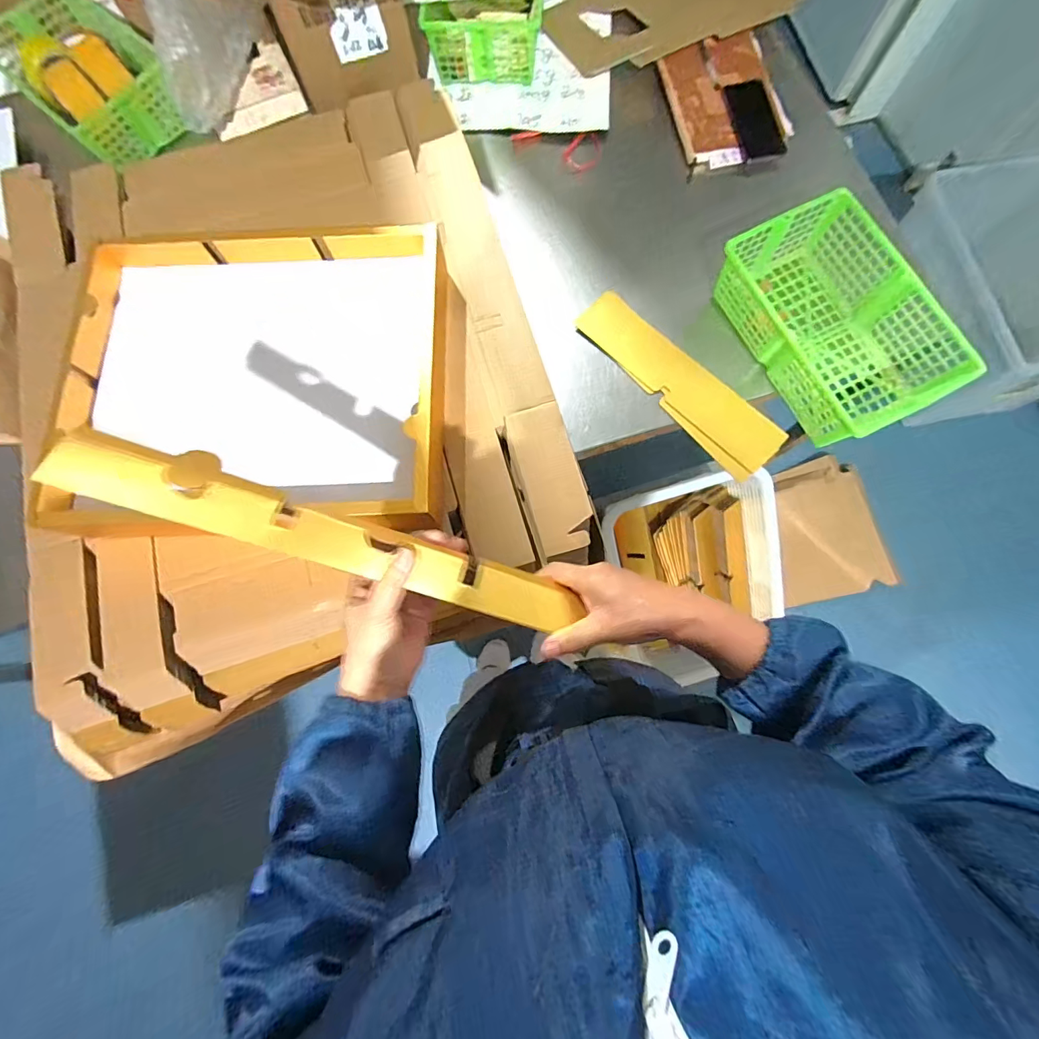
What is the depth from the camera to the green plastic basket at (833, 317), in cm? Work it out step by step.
Edges: (769, 219), (908, 417)
Actual span parallel to the image plane ~ 36.7 cm
Span in pixels = sqrt((908 - 769)**2 + (417 - 219)**2) = 242 px
Focal length ~ 460 px
Distance from the camera = focal length * actual span / span in pixels = 460 * 36.7 / 242 = 69.8 cm
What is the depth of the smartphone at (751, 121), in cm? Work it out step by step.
Edges: (742, 82), (767, 158)
Actual span parallel to the image plane ~ 14.2 cm
Span in pixels = sqrt((767 - 742)**2 + (158 - 82)**2) = 80 px
Distance from the camera = focal length * actual span / span in pixels = 460 * 14.2 / 80 = 81.7 cm
